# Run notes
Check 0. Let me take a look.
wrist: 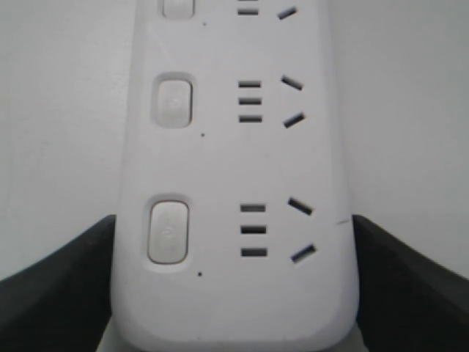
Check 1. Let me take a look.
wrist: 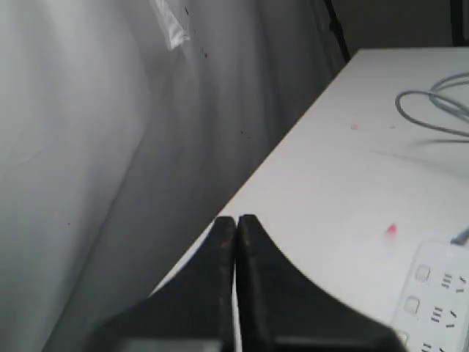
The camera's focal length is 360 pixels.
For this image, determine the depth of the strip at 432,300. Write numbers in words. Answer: forty centimetres
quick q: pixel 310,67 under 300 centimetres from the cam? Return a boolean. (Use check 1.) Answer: true
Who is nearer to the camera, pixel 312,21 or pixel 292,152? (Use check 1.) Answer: pixel 292,152
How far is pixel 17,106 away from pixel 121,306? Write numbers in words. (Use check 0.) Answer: nine centimetres
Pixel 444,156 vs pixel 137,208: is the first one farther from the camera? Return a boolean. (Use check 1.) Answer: false
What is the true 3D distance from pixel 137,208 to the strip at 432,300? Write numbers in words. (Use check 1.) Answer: fifty-eight centimetres
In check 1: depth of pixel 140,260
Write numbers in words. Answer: eighty-two centimetres
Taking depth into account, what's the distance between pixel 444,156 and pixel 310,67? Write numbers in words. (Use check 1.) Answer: seventy-two centimetres
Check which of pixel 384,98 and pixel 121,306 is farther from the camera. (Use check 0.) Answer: pixel 384,98
